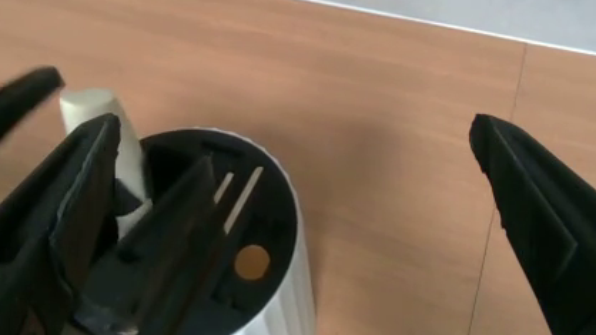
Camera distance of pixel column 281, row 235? 28.4 cm
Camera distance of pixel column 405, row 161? 49.8 cm
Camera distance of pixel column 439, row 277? 42.7 cm
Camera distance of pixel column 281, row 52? 60.3 cm
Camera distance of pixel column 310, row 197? 47.9 cm
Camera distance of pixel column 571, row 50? 56.8 cm
